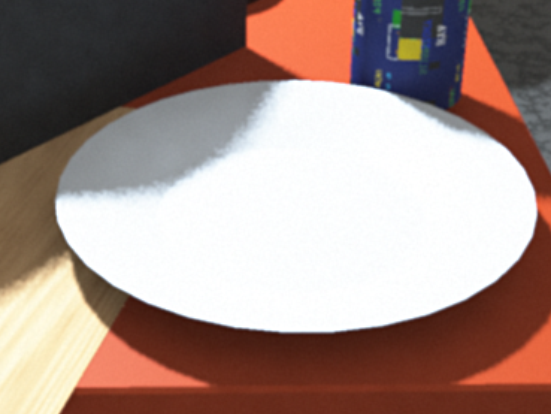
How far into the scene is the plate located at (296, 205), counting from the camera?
56.6 cm

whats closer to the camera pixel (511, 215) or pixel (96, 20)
pixel (511, 215)

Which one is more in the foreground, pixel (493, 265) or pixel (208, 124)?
pixel (493, 265)

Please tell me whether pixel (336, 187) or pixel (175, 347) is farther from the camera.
pixel (336, 187)

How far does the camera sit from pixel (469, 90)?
68.4 cm

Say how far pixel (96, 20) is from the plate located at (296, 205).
15.9 cm

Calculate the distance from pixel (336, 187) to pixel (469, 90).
14.4 cm

